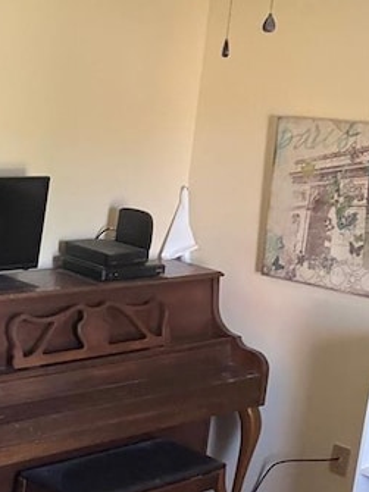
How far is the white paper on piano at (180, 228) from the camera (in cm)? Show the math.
Edges: (188, 187), (163, 261)
Physical size ~ 30.6 cm
Apparent size = sqrt((188 - 163)**2 + (261 - 187)**2) = 78 px
Focal length ~ 1030 px
Depth = focal length * physical size / apparent size = 1030 * 30.6 / 78 = 404.1 cm
